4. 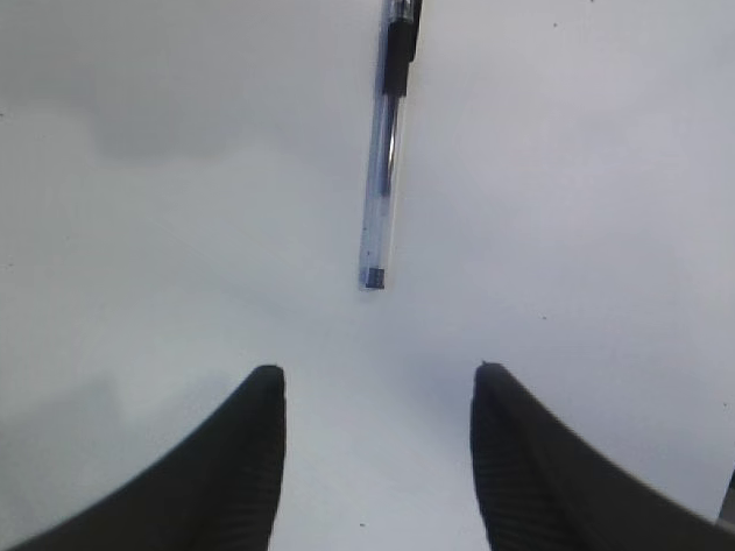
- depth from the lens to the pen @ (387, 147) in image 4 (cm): 24.3
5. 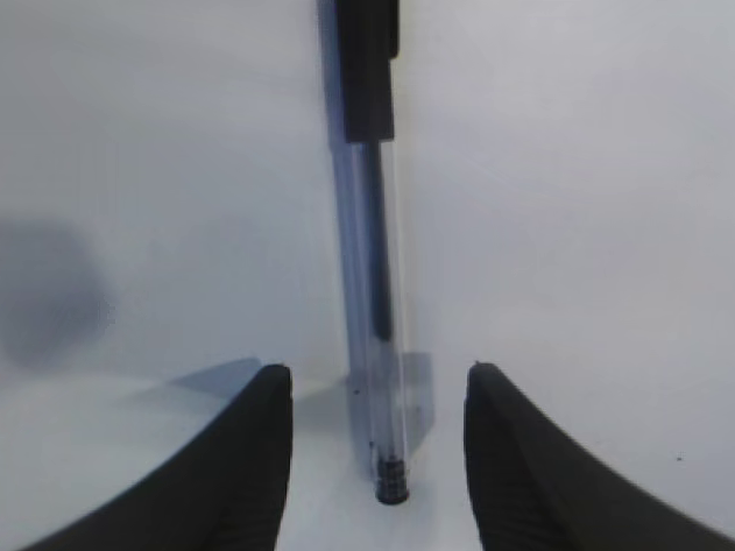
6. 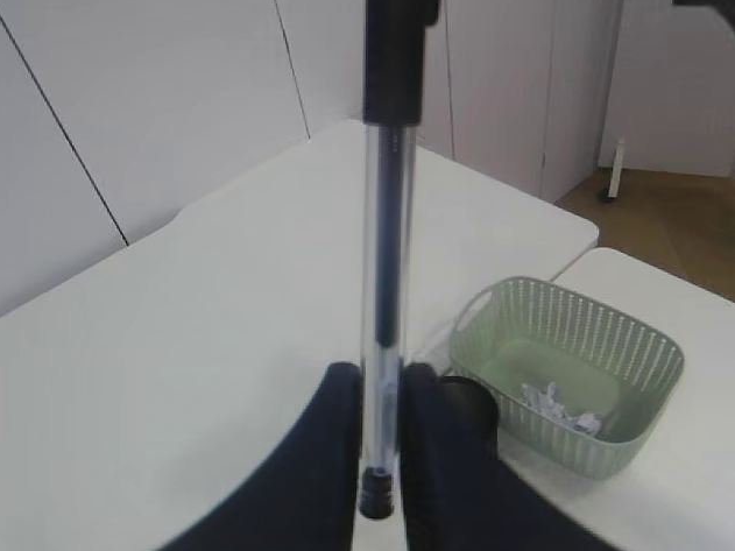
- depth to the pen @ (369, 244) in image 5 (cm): 12.4
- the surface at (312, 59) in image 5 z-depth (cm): 11.4
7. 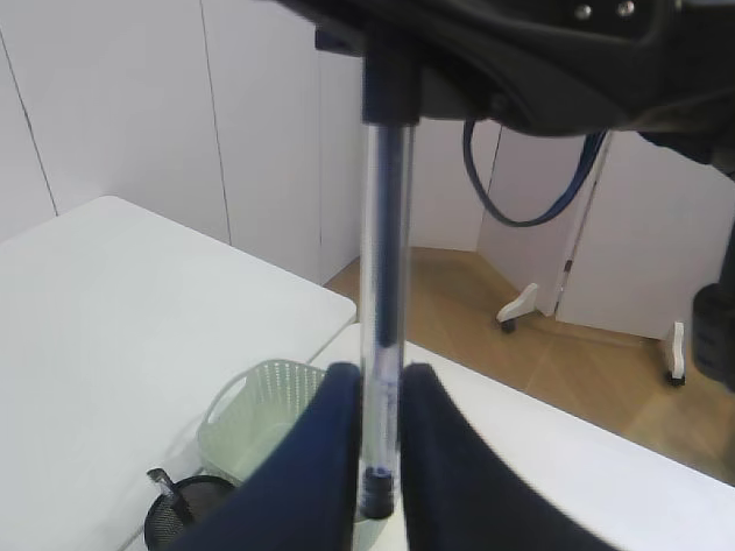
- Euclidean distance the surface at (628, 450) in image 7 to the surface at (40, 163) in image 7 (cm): 100.6
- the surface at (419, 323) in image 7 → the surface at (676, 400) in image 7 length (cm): 82.2
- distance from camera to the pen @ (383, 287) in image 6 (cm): 10.5
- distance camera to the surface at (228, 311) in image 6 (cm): 82.7
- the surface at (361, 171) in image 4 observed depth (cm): 24.2
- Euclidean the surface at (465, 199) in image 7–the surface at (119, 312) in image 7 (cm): 138.5
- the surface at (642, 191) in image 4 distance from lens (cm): 26.1
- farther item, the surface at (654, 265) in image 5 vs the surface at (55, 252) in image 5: surface at (654, 265) in image 5
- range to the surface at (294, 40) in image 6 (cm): 101.9
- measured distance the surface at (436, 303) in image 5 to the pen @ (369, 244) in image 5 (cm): 2.2
